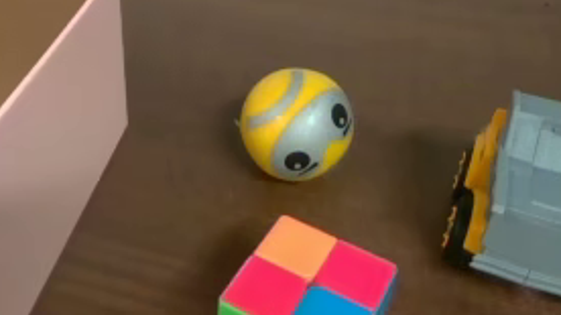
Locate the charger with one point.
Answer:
I don't see any charger in this image.
Give a pixel on a grey-yellow toy truck, and its distance along the optical axis in millimeters.
Answer:
[539, 194], 265 mm
The yellow-grey ball — how wide is it in reality (millimeters)?
Answer:
58 mm.
